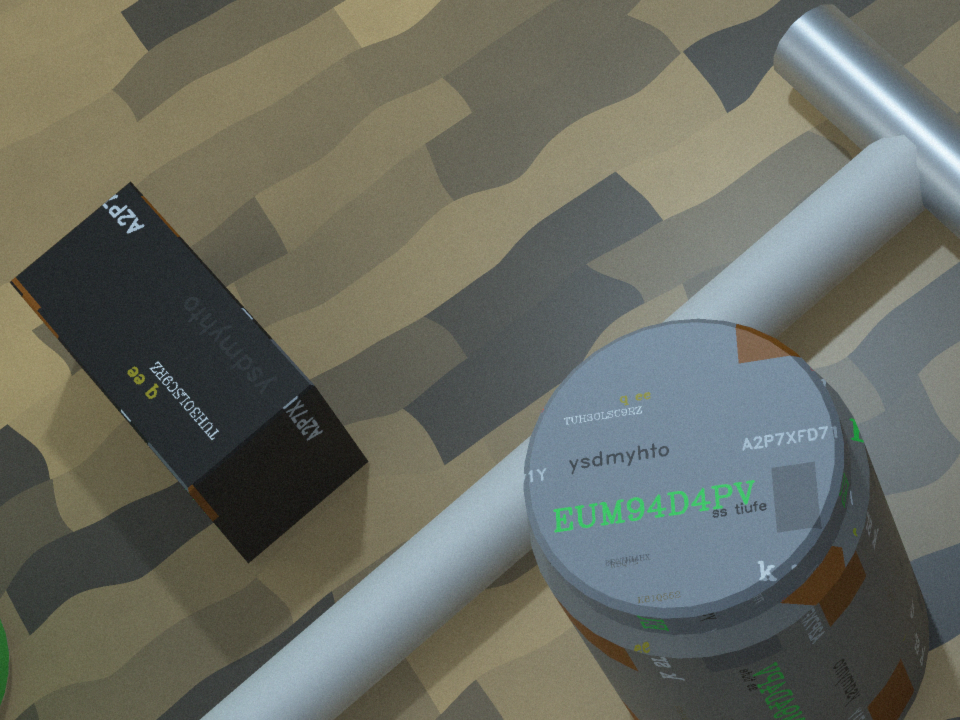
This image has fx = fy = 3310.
the box at (191, 371) to the jar at (723, 533) dist: 21 cm
distance camera to the box at (191, 371): 95 cm
the spot at pixel (638, 315) observed depth: 99 cm
depth reading for the spot at pixel (439, 40): 105 cm
more remote of the jar at (723, 533) and the spot at pixel (441, 520): the spot at pixel (441, 520)
the spot at pixel (620, 615) z distance from camera: 81 cm
the spot at pixel (564, 624) distance from viewpoint: 95 cm
the spot at pixel (735, 705) z-depth: 84 cm
